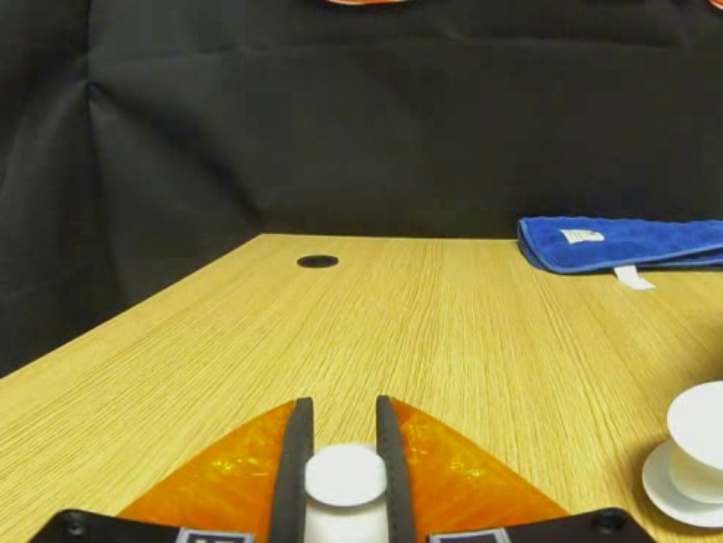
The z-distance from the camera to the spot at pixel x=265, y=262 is 65.0 centimeters.
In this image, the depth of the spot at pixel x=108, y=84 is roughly 60.8 centimeters.
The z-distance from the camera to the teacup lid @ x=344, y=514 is 9.9 centimeters.
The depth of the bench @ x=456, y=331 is 44.1 centimeters.
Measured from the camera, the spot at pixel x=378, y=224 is 76.0 centimeters away.
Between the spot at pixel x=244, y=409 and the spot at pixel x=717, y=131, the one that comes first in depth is the spot at pixel x=244, y=409.
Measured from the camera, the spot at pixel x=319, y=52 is 63.3 centimeters away.
